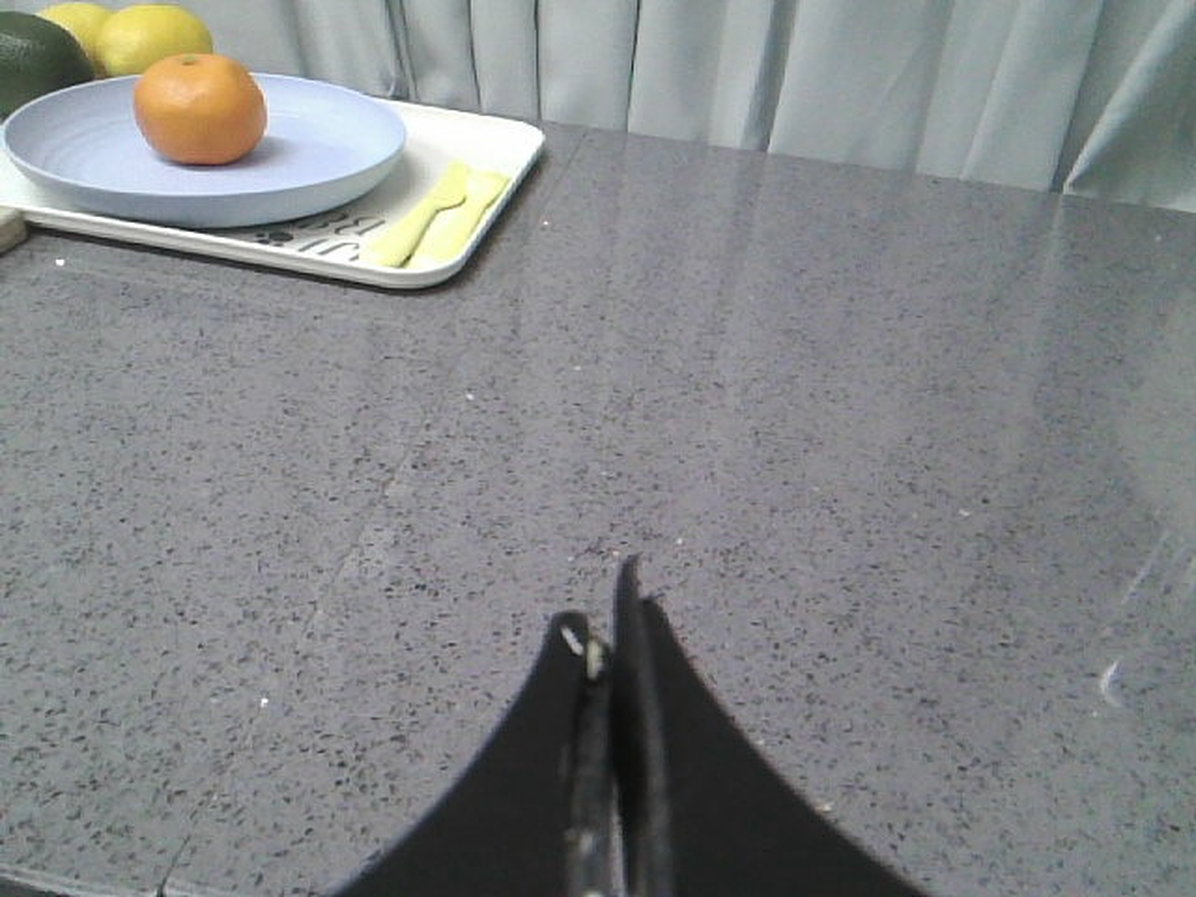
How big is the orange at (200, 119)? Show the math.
True size ≈ 6.2 cm
Edges: (200, 55), (200, 163)
Size in pixels = 163 - 55 = 108 px
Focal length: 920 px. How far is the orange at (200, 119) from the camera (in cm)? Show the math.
Distance = focal length × true size / size in pixels = 920 × 6.2 / 108 = 52.8 cm
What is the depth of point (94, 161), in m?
0.57
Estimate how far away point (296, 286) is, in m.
0.47
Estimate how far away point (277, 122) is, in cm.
65.9
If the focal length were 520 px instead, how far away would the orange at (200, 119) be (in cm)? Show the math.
Distance = focal length × true size / size in pixels = 520 × 6.2 / 108 = 29.9 cm
